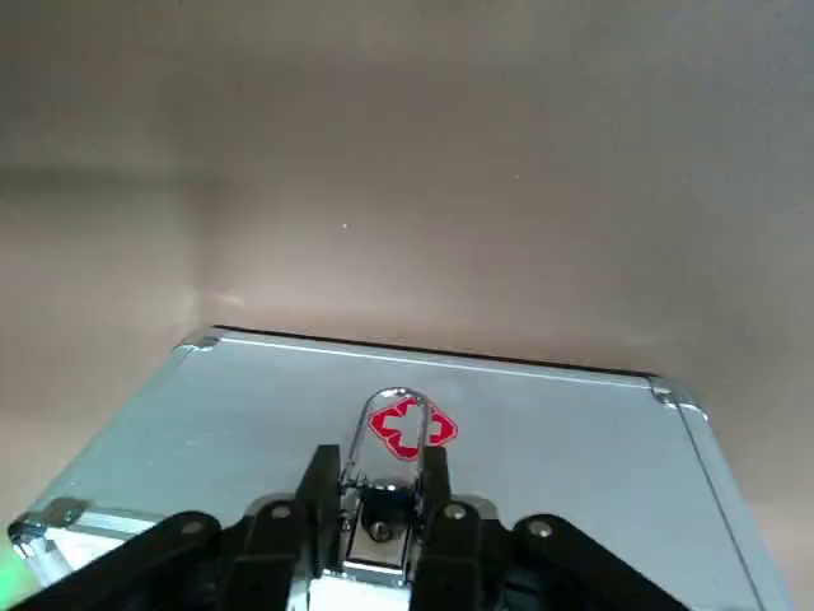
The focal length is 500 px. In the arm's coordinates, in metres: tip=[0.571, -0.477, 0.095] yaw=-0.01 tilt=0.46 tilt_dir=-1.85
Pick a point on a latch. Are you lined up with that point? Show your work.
Latch: at (378, 532)
Going straight down, the gripper lands at: (383, 472)
Error right in the picture ≈ 0.002 m
Error up in the picture ≈ -0.002 m
Picture right, in the arm's axes = (cos(yaw), sin(yaw)) = (cos(-0.01), sin(-0.01)) = (1.000, -0.010)
Picture up, in the arm's axes = (-sin(yaw), cos(yaw)) = (0.010, 1.000)
Move = error right × picture right + error up × picture up = 0.002 × (1.000, -0.010) + (-0.002) × (0.010, 1.000) = (0.002, -0.002) m
Goal = tip + move = (0.571, -0.477) + (0.002, -0.002) = (0.573, -0.479) m
Length of the move = √(0.002² + (-0.002)²) = 0.003 m
Lined up (within 0.02 m)? 0.003 < 0.02, so yes
